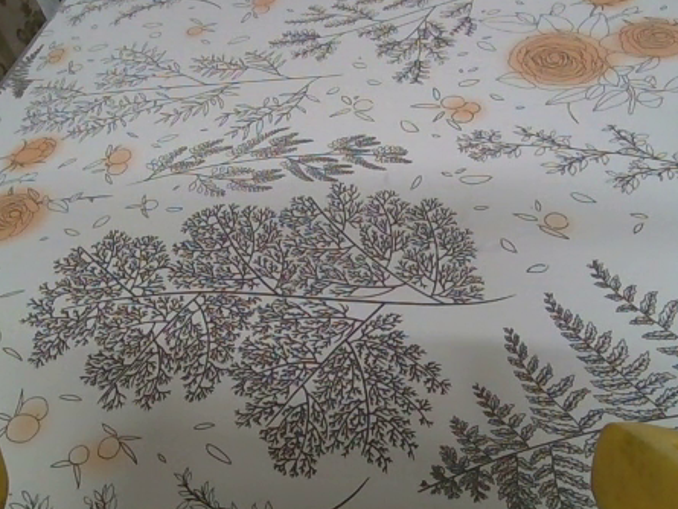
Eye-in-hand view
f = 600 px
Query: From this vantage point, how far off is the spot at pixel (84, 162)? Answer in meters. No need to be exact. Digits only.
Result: 0.25
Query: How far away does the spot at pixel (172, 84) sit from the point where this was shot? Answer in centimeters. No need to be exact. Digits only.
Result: 28
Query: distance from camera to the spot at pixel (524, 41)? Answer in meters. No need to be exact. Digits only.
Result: 0.27
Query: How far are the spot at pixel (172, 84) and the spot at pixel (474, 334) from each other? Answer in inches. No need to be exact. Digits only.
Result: 7
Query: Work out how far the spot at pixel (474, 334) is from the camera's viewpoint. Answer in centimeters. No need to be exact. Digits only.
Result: 18
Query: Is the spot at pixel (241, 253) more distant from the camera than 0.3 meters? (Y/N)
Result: N
